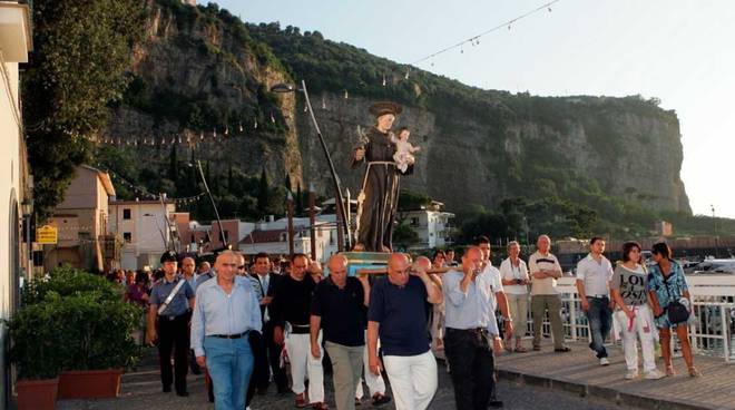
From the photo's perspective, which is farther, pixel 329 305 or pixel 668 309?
pixel 668 309

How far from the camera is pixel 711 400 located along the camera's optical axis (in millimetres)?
7160

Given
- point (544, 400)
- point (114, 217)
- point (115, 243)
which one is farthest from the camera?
point (114, 217)

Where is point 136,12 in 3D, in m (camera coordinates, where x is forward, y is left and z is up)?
(22.64, 6.97, 5.80)

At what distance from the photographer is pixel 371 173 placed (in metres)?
10.2

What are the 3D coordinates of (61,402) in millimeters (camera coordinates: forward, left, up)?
(9414, 3836, -2481)

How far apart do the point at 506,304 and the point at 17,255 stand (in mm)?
7706

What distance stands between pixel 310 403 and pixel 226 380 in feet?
7.43

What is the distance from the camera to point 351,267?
29.8 ft

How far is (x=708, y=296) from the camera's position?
11.2 metres

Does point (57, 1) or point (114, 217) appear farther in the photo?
point (114, 217)

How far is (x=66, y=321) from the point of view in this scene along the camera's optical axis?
363 inches

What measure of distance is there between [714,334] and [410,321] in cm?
630

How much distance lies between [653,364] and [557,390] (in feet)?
3.84

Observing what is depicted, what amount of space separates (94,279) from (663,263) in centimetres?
1027

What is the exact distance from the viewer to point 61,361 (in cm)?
927

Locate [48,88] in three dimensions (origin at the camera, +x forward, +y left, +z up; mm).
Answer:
(16750, 7124, 2598)

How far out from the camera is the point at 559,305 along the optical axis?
11.4 m

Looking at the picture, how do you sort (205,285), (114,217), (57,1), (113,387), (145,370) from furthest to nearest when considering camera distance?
1. (114,217)
2. (57,1)
3. (145,370)
4. (113,387)
5. (205,285)

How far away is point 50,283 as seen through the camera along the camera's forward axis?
13570 millimetres

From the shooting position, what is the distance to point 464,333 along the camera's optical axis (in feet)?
21.6

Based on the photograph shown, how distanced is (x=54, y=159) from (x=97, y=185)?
38.2 m
